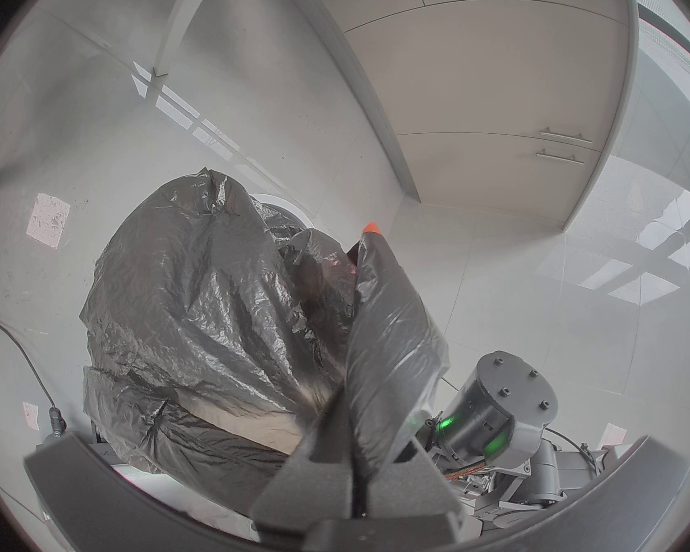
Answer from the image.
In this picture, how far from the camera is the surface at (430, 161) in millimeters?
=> I'd estimate 698 mm.
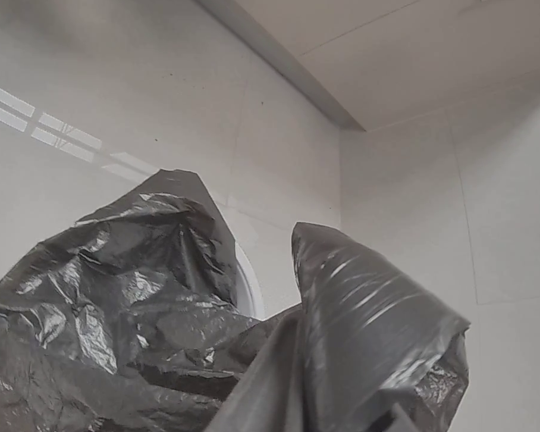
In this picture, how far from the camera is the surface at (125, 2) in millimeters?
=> I'd estimate 493 mm.
